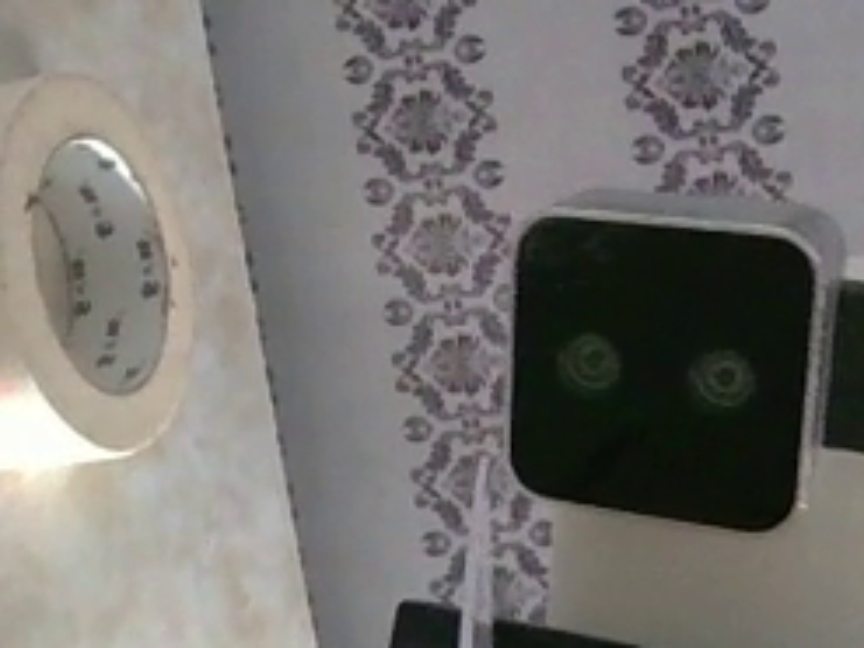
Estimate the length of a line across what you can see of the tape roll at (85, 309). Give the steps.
Physical span ≈ 10.8 cm
Opposite edges: (5, 86), (68, 463)
Apparent span = √((68 − 5)² + (463 − 86)²) = 382 px
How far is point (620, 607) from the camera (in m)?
0.209
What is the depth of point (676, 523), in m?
0.200
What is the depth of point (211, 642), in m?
0.540
